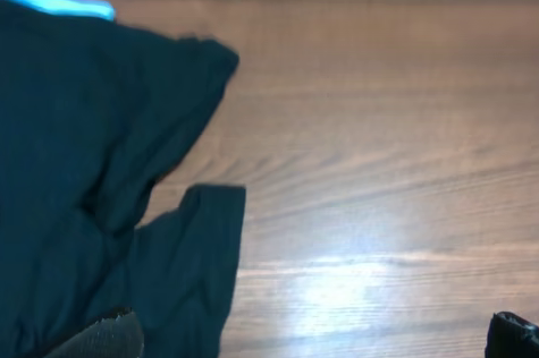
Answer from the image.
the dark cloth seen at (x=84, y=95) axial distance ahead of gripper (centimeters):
33.3
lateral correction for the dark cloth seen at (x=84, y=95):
left
